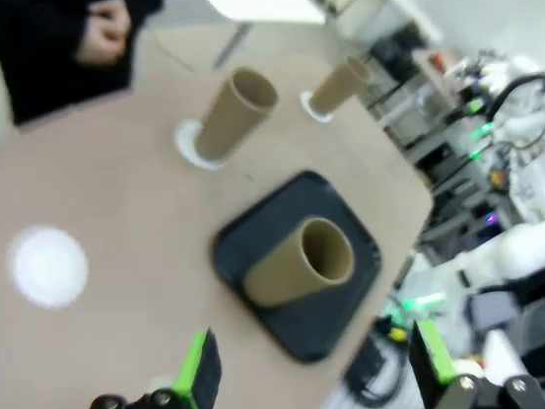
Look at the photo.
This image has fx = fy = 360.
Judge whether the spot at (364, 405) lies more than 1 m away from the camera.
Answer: no
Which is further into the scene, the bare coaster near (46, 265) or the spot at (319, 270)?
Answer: the spot at (319, 270)
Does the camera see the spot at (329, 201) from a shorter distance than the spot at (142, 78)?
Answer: yes
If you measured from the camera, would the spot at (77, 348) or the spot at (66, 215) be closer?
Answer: the spot at (77, 348)
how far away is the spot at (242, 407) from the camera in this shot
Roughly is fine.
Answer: 0.43 m
